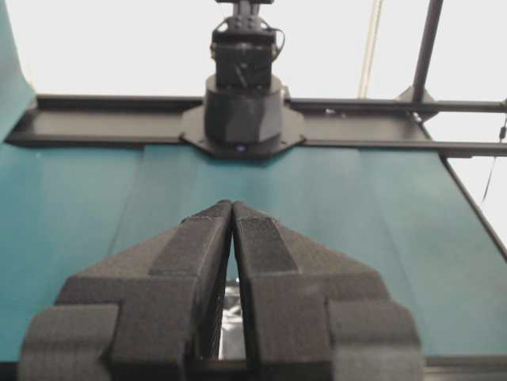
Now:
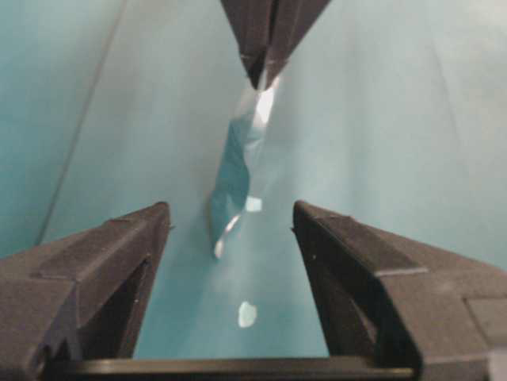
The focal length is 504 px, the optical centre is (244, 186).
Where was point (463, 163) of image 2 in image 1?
[417, 295]
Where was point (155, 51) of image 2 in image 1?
[154, 230]
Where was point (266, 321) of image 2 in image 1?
out of view
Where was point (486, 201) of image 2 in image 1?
[440, 324]
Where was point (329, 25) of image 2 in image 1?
[295, 199]
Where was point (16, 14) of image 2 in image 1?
[40, 212]
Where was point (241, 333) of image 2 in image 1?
out of view
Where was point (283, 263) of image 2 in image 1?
out of view
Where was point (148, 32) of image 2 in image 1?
[148, 216]
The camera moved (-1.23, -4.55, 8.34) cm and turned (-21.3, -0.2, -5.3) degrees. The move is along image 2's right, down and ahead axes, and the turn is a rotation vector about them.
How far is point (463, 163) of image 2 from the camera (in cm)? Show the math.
Match in image 1: (417, 295)
Lens distortion: small
Without the rotation = (417, 295) rotated by (21.3, 0.2, 5.3) degrees = (414, 121)
Shift in x = 414 - 463 = -49 px
Pixels from centre = 414 - 244 = 170 px
Depth = (focal length × move right - pixels from centre × move ahead) / shift = (504 × (-1.23) - 170 × 8.34) / (-49) = (-619.92 - 1417.8) / (-49) = -2037.72 / (-49) = 41.6 cm
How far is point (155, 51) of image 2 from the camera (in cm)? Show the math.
Match in image 1: (154, 230)
Lens distortion: small
Without the rotation = (154, 230) rotated by (21.3, 0.2, 5.3) degrees = (157, 30)
Shift in y = 30 - 51 = -21 px
Pixels from centre = 30 - 186 = -156 px
Depth = (focal length × move down - pixels from centre × move ahead) / shift = (504 × (-4.55) - (-156) × 8.34) / (-21) = (-2293.2 - (-1301.04)) / (-21) = -992.16 / (-21) = 47.2 cm
